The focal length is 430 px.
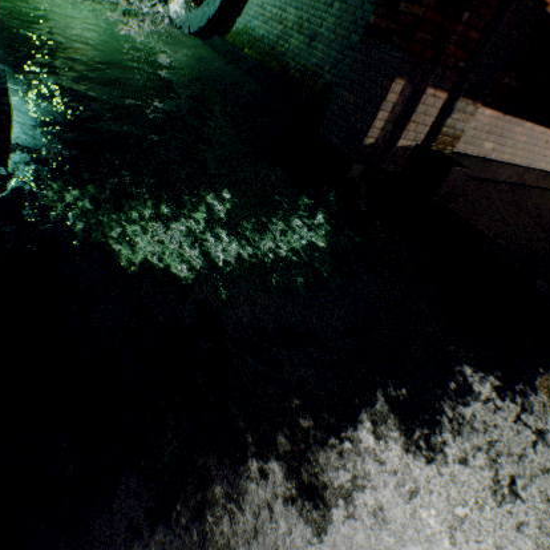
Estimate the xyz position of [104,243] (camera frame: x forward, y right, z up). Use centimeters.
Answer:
(248, -103, 20)

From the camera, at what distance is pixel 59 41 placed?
594cm

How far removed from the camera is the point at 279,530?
3416 mm

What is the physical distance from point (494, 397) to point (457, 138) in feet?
9.49

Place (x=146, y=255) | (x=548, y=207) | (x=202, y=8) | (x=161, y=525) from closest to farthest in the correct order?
(x=161, y=525)
(x=146, y=255)
(x=548, y=207)
(x=202, y=8)

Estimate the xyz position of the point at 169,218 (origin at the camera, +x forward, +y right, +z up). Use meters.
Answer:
(3.23, -0.83, 0.46)

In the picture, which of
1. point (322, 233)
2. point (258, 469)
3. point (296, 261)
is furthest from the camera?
point (322, 233)

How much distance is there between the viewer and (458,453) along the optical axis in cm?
400

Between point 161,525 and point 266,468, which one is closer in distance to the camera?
point 161,525

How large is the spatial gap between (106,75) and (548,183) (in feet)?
22.1

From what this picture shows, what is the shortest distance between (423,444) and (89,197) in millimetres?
2782

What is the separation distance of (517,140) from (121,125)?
16.2 feet

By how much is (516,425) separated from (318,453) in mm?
3010

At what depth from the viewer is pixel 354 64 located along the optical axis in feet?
13.8

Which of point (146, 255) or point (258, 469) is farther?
point (146, 255)

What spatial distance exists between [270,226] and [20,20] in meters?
5.32

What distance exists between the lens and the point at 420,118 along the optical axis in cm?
416

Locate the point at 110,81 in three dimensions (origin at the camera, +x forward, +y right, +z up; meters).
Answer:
(5.32, -2.23, 2.63)

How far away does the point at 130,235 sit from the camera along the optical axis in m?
2.87

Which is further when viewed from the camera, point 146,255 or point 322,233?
point 322,233

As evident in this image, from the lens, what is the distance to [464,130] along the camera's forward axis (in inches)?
178

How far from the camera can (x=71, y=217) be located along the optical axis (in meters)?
2.54

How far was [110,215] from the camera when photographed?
108 inches
